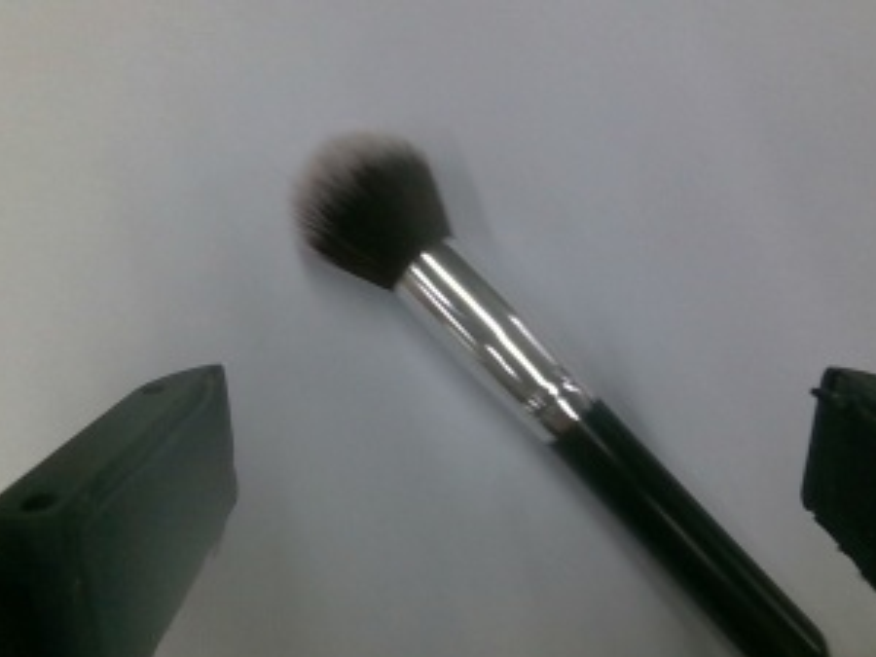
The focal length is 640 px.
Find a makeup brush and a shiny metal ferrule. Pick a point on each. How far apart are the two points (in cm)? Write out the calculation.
Makeup brush: at (369, 208), depth ≈ 13.9 cm
Shiny metal ferrule: at (445, 293), depth ≈ 14.3 cm
Offset across the image ≈ 2.5 cm
Depth offset = 14.3 - 13.9 = 0.4 cm
Straight-line distance = √(offset across the image² + depth offset²) = √(2.5² + 0.4²) = 2.5 cm
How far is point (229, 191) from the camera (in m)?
0.167
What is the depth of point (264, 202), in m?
0.166
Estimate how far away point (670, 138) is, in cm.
16.5
